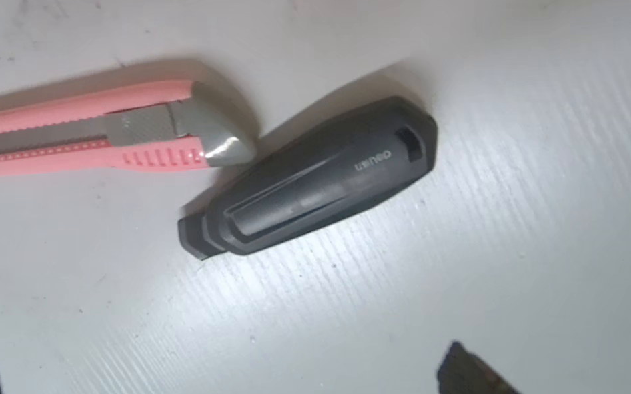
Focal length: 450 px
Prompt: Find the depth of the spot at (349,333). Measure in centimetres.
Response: 20.7 centimetres

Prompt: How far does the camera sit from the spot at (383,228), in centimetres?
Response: 18.7 centimetres

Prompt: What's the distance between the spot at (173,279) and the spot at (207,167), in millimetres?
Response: 60 millimetres

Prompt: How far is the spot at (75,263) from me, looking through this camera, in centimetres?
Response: 19.9 centimetres

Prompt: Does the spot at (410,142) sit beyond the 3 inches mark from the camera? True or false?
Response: true

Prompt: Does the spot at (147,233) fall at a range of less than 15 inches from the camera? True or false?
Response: true

